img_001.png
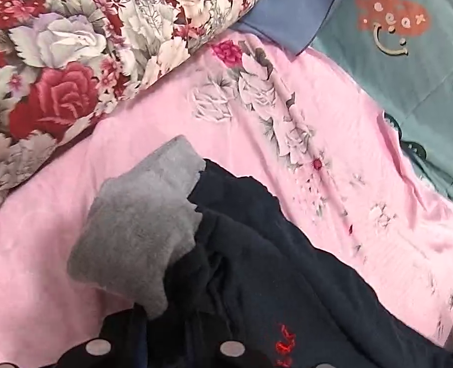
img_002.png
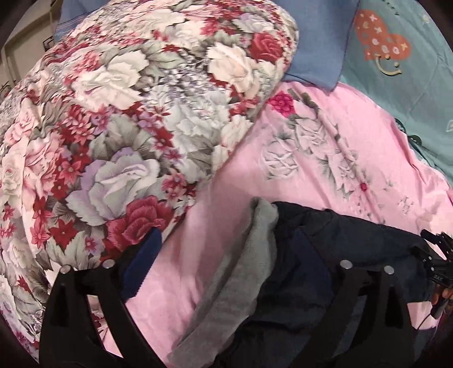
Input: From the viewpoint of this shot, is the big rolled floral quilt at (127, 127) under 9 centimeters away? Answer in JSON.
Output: {"estimate": false}
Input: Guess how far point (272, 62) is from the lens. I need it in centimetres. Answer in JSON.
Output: {"estimate_cm": 20.2}
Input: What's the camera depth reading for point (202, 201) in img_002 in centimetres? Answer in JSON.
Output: {"estimate_cm": 19.9}
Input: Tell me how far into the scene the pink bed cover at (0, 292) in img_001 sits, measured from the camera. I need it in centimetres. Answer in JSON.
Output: {"estimate_cm": 15.1}
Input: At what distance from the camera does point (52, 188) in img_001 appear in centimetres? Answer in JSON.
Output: {"estimate_cm": 21.0}
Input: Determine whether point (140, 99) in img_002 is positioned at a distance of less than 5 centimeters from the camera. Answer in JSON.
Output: {"estimate": false}
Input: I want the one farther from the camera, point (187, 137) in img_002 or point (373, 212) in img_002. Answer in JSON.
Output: {"estimate": "point (373, 212) in img_002"}
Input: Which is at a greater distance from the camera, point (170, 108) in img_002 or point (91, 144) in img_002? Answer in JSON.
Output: {"estimate": "point (170, 108) in img_002"}
